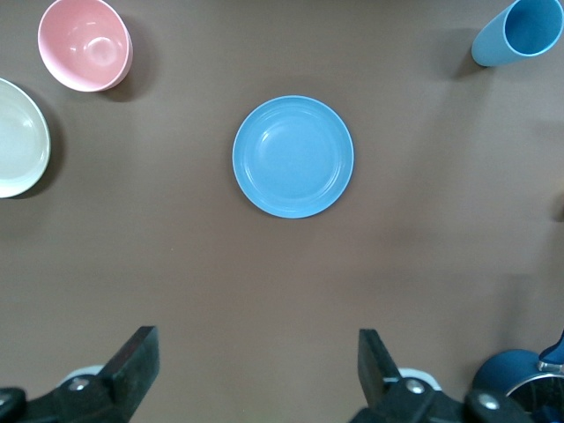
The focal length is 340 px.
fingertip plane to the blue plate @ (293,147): 43 centimeters
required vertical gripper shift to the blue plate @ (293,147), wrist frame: 12 centimeters up
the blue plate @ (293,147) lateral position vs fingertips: 3 centimeters right
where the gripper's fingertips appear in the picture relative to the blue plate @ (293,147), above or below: below
